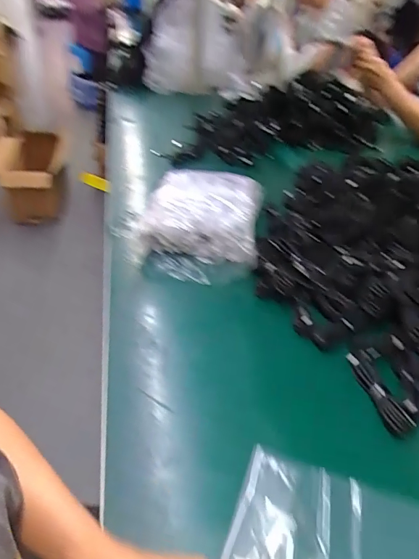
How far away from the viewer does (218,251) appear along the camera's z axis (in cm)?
67.1

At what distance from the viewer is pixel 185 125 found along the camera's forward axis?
3.148ft

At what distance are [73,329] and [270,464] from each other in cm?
174.0

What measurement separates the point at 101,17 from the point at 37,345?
4.793 ft

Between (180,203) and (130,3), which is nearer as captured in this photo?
(180,203)

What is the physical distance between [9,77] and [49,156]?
0.937 ft

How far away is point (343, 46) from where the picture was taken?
100.5 centimetres

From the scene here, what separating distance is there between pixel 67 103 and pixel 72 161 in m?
0.302

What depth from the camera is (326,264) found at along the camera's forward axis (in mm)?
644

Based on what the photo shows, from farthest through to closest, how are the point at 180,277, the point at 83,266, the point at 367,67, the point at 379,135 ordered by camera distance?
1. the point at 83,266
2. the point at 379,135
3. the point at 367,67
4. the point at 180,277

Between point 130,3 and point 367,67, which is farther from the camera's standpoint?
point 130,3

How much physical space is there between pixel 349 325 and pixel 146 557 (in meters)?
0.396

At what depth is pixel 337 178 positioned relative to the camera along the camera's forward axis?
0.863 metres

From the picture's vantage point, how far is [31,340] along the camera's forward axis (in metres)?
2.037

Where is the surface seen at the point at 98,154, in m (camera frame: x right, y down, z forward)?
(-0.439, -0.491, 1.628)

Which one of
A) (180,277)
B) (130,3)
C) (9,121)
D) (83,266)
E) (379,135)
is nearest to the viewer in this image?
(180,277)

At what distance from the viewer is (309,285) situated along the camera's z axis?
2.006 ft

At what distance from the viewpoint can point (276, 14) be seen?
2.383ft

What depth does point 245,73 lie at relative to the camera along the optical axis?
939 millimetres

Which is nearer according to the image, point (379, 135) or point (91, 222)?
point (379, 135)

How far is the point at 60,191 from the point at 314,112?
1029mm

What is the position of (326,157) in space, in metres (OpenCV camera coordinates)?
(0.277, -0.287, 0.976)

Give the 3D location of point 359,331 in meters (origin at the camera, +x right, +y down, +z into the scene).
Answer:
(0.210, 0.073, 0.578)
